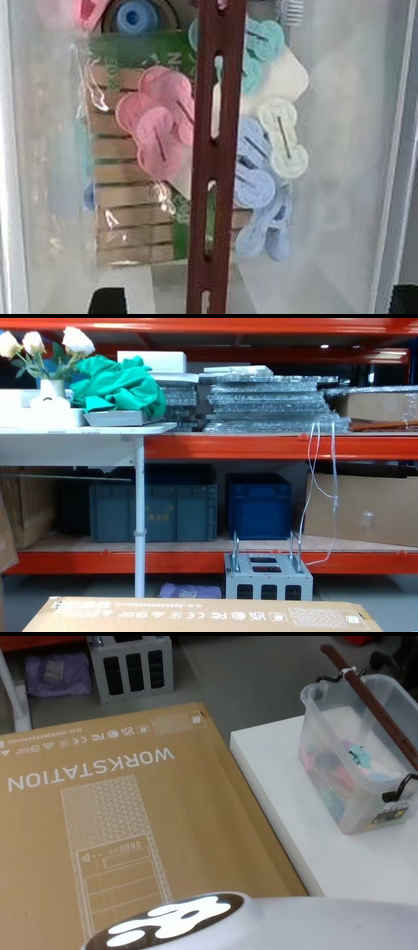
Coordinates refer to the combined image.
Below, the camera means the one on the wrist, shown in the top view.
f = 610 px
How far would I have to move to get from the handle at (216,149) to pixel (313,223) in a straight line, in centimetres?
19.5 centimetres.
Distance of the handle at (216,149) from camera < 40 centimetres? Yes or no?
Yes.
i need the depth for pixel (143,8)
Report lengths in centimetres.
38.0 centimetres.
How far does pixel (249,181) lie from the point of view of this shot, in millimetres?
389 millimetres.
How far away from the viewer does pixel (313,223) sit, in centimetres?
43.0 centimetres.
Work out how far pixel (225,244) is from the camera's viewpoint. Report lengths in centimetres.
26.4 centimetres.
